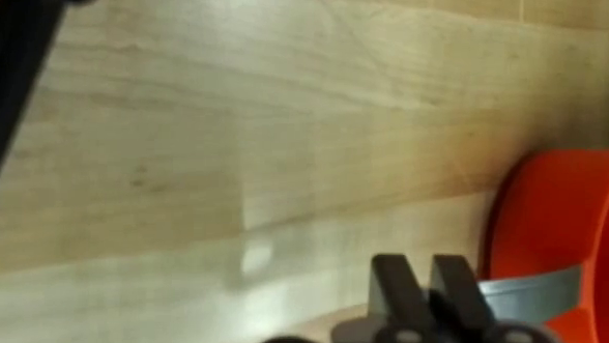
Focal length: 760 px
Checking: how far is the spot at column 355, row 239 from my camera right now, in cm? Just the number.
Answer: 20.0
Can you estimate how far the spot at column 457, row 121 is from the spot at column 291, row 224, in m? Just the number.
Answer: 0.070
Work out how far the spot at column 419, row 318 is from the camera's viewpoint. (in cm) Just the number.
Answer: 13.7
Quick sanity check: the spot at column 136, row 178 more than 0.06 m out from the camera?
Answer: Yes.
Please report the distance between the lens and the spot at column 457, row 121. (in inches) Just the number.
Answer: 8.8
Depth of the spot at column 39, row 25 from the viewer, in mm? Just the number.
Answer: 119
